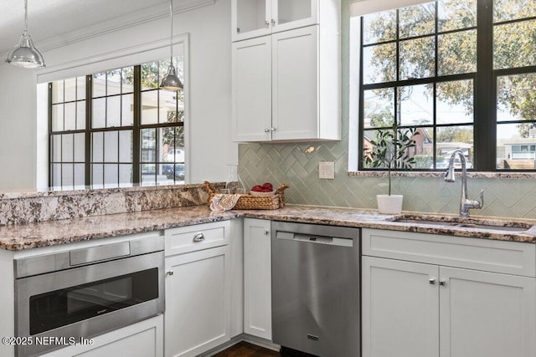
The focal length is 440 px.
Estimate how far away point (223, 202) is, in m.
2.993
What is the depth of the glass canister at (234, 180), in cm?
352.2
